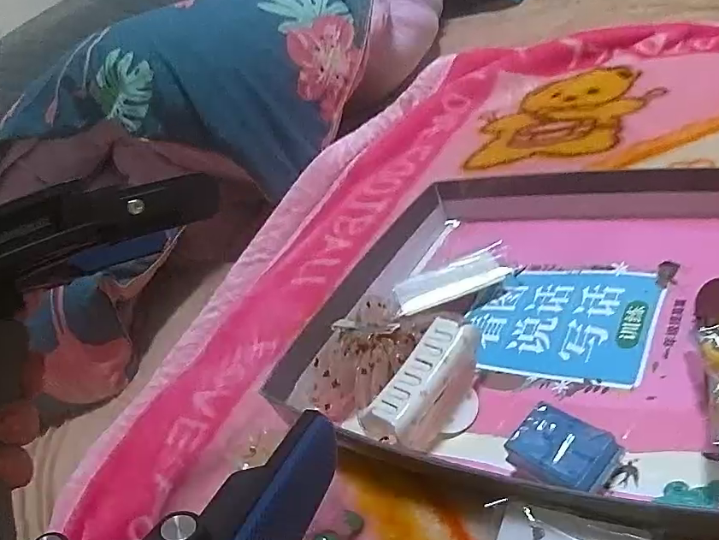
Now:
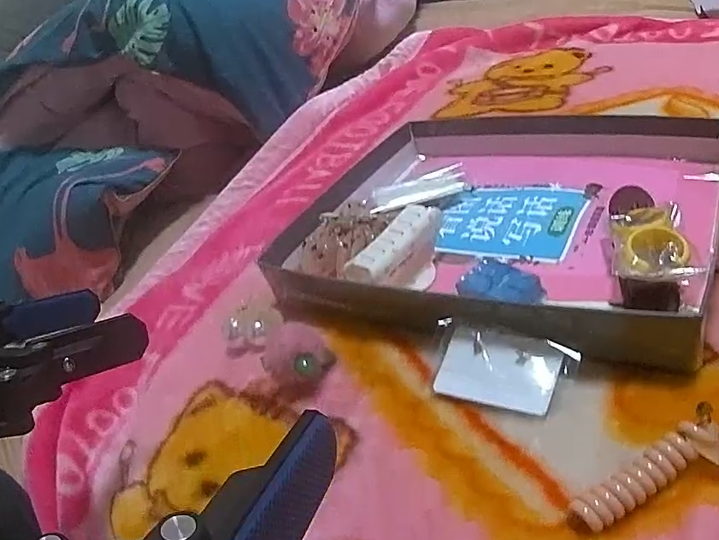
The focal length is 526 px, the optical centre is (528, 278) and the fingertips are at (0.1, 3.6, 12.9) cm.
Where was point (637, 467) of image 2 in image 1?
out of view
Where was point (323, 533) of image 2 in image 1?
out of view
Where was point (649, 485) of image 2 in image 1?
out of view
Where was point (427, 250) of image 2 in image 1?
[465, 376]
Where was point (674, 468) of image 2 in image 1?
out of view
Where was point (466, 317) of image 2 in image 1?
[523, 498]
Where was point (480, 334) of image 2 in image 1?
[542, 515]
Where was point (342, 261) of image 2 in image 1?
[361, 397]
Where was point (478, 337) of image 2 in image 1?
[539, 519]
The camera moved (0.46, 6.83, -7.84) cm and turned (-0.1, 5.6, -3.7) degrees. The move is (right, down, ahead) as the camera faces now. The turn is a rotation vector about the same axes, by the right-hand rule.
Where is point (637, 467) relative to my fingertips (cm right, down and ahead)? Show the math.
In image 1: out of view, so can't triangulate
Estimated depth ~ 20.5 cm
Right of the camera ~ 4.5 cm
Down from the camera ~ 7.8 cm
From the fingertips = (right, down, depth) - fingertips = (4.5, 7.8, 20.5) - (0.1, 3.6, 12.9) = (4.4, 4.2, 7.6) cm
Is that point where the fingertips would close? no
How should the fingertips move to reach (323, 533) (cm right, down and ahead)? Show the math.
In image 1: out of view, so can't triangulate
Estimated depth ~ 20.8 cm
Right of the camera ~ -9.4 cm
Down from the camera ~ 11.7 cm
From the fingertips = (right, down, depth) - fingertips = (-9.4, 11.7, 20.8) - (0.1, 3.6, 12.9) = (-9.5, 8.1, 7.9) cm
Is that point where the fingertips would close? no
